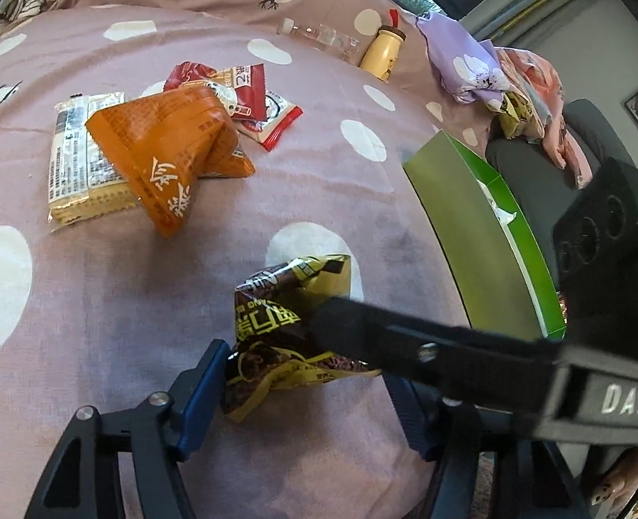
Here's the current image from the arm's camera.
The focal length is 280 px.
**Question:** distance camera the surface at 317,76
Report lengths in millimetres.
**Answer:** That's 326 mm.

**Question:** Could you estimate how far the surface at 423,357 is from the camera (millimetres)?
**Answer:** 63 mm, roughly.

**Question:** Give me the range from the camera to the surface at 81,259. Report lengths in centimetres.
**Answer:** The surface at 81,259 sits about 9.9 cm away.

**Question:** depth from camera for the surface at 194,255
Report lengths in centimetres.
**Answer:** It's about 13.5 cm away.

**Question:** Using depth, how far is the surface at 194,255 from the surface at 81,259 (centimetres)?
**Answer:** About 6.3 cm, straight-line.

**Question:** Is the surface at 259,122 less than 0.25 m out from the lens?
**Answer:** Yes.

